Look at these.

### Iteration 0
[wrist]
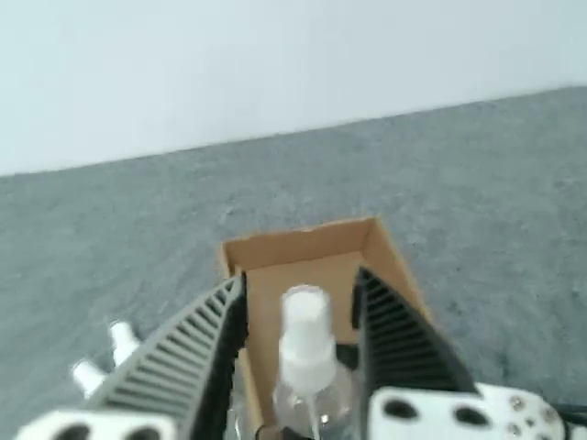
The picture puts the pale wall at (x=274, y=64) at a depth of 51.3 cm.

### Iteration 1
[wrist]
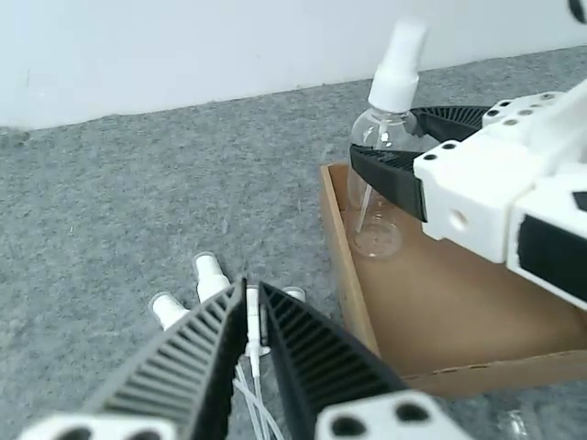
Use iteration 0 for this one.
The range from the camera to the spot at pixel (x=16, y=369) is 33.6 cm.
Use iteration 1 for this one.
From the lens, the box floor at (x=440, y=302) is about 29.2 cm away.
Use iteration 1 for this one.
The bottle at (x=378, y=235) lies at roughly 33.1 cm from the camera.
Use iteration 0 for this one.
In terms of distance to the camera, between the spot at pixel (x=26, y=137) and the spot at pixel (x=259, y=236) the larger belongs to the spot at pixel (x=26, y=137).
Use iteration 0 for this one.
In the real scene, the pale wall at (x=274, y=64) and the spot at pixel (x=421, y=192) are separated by 24.3 cm, point to point.
